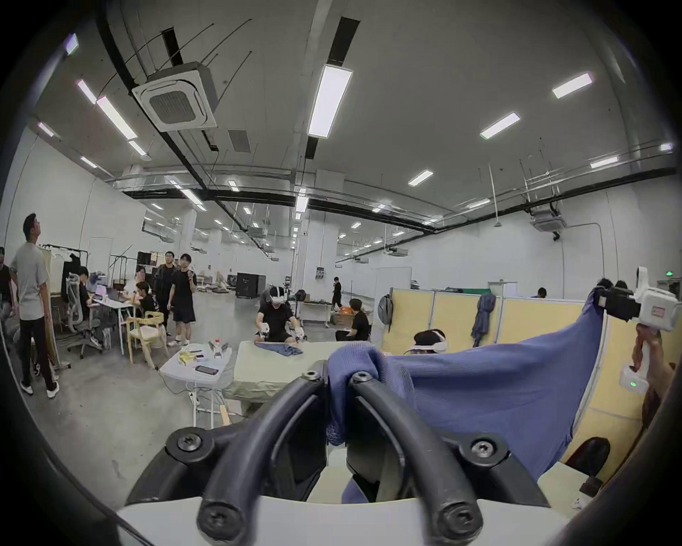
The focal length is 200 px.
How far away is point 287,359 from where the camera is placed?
205.9cm

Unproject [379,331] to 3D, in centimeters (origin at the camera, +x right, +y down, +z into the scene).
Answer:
(66.1, 100.0, 337.7)

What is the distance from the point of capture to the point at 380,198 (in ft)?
24.852

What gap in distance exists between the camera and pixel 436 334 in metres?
1.252

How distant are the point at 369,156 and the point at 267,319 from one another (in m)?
5.404

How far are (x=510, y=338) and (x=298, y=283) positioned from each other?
5.785 meters

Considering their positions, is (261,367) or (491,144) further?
(491,144)

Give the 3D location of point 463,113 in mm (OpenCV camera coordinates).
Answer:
(2733, -3613, 3033)

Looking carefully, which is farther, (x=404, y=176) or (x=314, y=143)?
(x=404, y=176)

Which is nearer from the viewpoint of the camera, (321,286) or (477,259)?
(321,286)

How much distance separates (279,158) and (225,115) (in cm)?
234.7

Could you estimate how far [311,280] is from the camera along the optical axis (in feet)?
20.560

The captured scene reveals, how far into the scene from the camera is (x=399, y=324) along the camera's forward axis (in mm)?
2909

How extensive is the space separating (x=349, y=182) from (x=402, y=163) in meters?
2.262

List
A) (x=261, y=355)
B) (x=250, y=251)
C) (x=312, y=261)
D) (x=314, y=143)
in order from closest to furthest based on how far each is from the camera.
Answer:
(x=261, y=355) → (x=314, y=143) → (x=312, y=261) → (x=250, y=251)

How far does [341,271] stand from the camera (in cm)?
786.7

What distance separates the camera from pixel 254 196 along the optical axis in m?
5.332

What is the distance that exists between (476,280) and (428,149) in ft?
19.437

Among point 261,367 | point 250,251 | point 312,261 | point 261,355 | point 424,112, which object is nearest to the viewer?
point 261,367

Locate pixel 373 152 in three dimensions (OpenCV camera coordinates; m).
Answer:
(0.954, -3.605, 5.280)

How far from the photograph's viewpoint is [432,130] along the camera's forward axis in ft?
12.746

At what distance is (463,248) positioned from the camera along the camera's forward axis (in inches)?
319.49

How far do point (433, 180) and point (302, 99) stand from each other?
16.604ft
